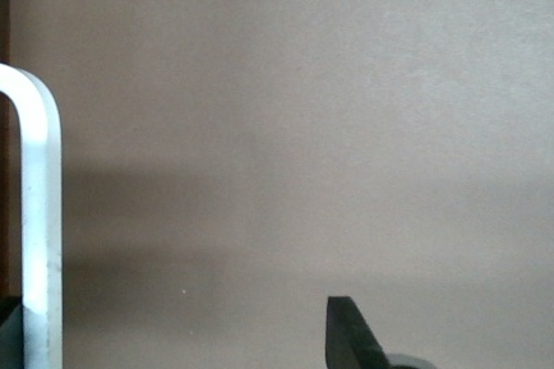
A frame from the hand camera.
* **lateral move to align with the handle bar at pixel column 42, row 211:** Left by 37 mm
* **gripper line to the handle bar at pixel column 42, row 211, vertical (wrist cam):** Up by 44 mm
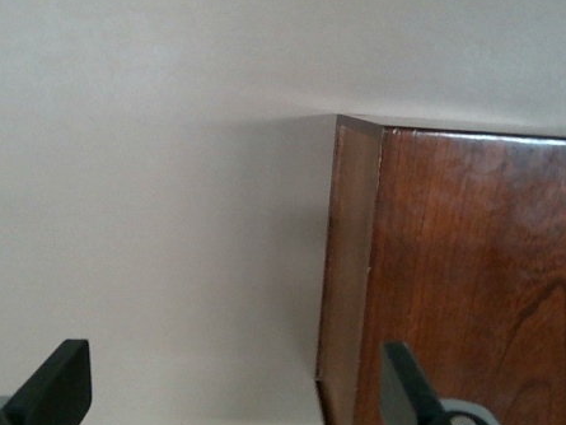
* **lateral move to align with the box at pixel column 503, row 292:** Right by 203 mm
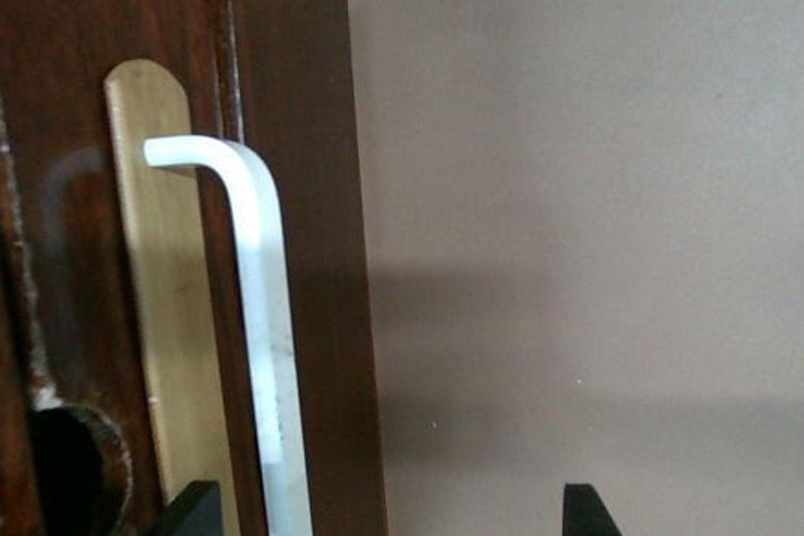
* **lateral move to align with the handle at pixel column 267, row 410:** Left by 33 mm
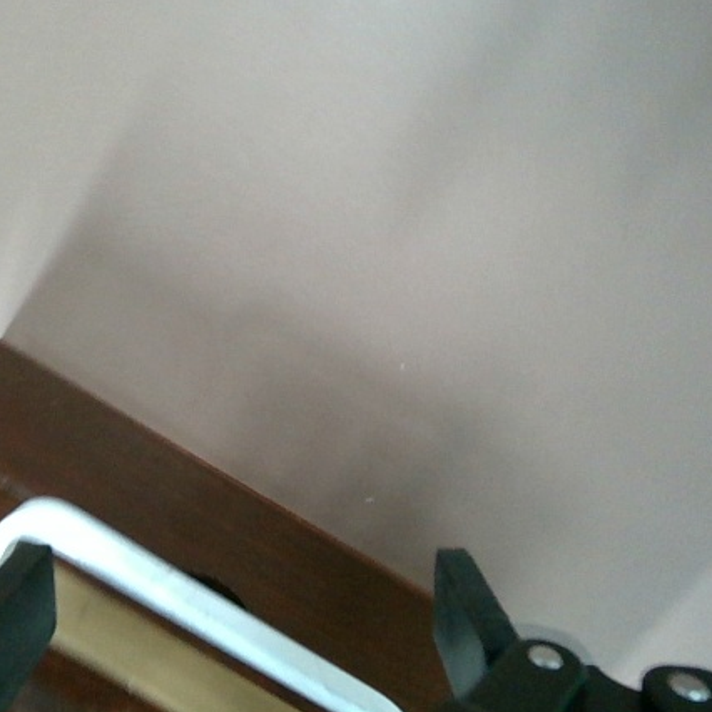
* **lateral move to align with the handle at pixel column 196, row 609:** Left by 19 mm
